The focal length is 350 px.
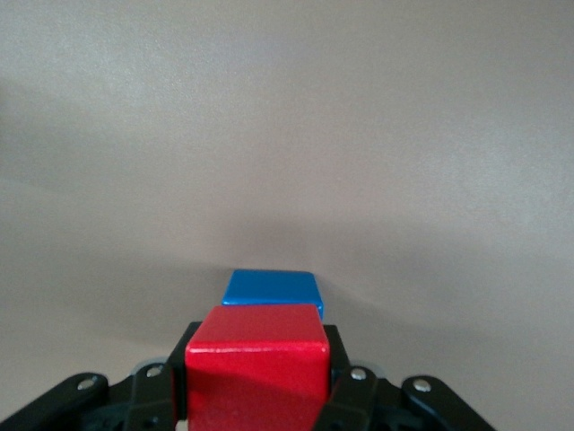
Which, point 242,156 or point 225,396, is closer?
point 225,396

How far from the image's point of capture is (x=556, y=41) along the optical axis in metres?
0.199

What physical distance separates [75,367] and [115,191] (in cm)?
11.3

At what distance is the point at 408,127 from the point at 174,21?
143mm

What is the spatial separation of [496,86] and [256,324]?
19.0 centimetres

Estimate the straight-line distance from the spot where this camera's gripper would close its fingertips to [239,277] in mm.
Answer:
44

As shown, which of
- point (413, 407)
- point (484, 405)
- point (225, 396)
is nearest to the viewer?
point (413, 407)

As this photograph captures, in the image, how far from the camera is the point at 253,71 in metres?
0.193

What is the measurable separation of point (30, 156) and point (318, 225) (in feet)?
0.551

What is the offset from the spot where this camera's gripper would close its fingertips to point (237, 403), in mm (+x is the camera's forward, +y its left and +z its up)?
(-40, 8, -7)

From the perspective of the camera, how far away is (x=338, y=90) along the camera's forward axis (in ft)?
0.646

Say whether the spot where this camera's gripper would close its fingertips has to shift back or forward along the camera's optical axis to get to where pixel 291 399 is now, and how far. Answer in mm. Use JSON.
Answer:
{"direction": "back", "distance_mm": 38}

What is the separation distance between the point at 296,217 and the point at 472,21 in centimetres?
15.0

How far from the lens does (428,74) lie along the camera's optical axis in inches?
7.80

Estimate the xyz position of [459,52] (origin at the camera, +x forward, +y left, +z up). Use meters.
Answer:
(0.197, -0.098, 0.094)

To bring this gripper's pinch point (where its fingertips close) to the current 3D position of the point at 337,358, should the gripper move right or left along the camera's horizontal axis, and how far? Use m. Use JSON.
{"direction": "right", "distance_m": 0.028}

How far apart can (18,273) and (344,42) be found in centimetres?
23.1

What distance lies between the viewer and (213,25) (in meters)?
0.188

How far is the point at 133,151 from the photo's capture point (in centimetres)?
19.6

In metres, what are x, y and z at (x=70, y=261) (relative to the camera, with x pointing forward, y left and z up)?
(0.203, 0.129, -0.026)

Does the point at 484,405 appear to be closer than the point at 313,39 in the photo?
No

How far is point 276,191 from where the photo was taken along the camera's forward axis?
0.666ft

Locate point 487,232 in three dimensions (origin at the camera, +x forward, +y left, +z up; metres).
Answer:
(0.213, -0.123, -0.009)

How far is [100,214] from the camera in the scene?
0.200 meters

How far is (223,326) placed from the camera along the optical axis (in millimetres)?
139

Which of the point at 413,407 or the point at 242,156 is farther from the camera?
the point at 242,156

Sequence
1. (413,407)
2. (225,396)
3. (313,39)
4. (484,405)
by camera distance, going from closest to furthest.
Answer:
(413,407) → (225,396) → (313,39) → (484,405)
